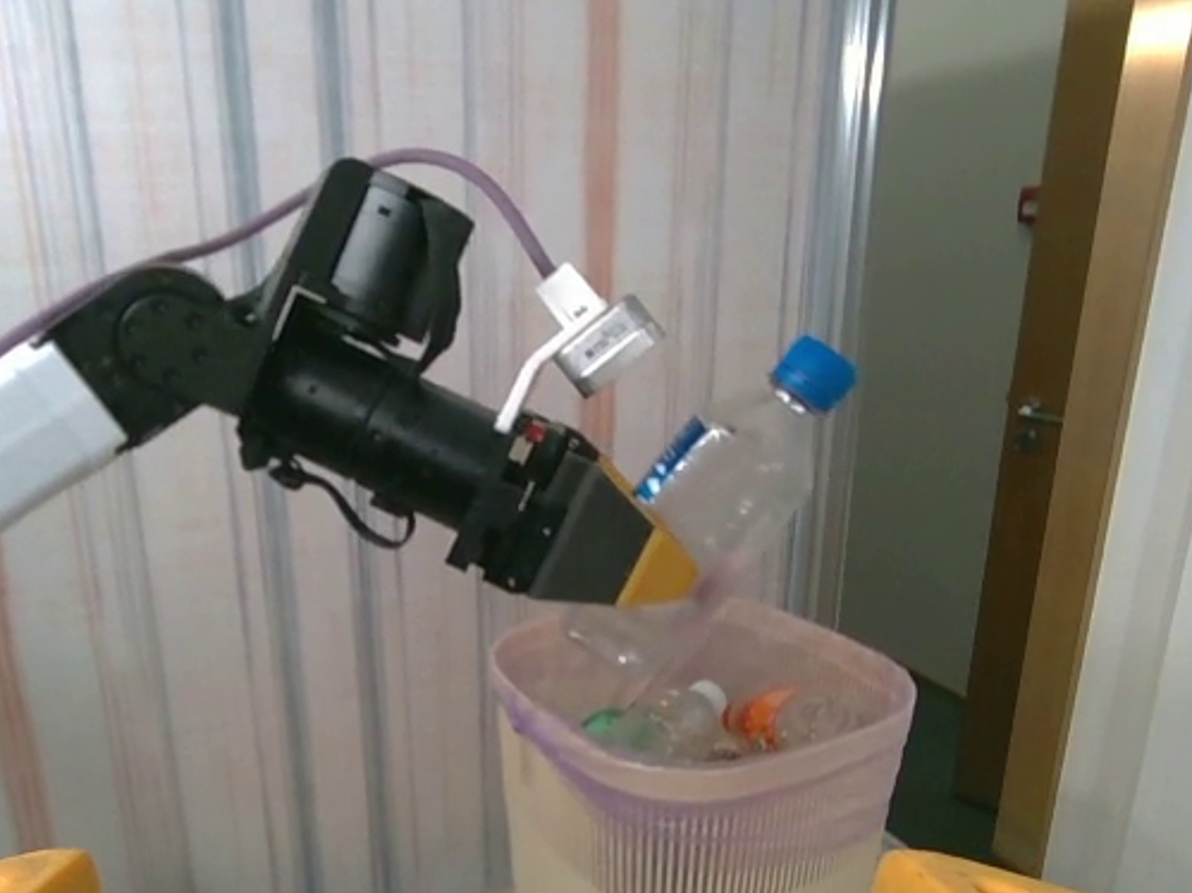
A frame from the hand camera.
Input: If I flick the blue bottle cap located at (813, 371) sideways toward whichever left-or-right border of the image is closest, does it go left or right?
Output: right
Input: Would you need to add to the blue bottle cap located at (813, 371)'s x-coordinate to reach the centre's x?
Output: no
